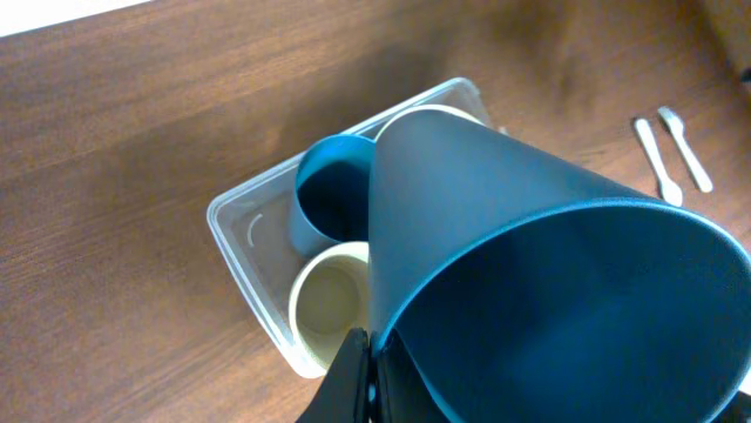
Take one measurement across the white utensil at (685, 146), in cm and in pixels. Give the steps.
True size ≈ 15.8 cm
Opposite edges: (665, 107), (709, 191)
Apparent size = √((709 − 665)² + (191 − 107)²) = 95 px
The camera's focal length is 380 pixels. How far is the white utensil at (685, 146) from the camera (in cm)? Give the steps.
Distance from the camera = focal length × true size ÷ apparent size = 380 × 15.8 ÷ 95 = 63.2 cm
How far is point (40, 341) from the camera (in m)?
0.372
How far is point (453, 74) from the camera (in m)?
0.543
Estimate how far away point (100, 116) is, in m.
0.416
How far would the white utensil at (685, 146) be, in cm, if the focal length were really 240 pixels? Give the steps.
Distance from the camera = focal length × true size ÷ apparent size = 240 × 15.8 ÷ 95 = 39.9 cm
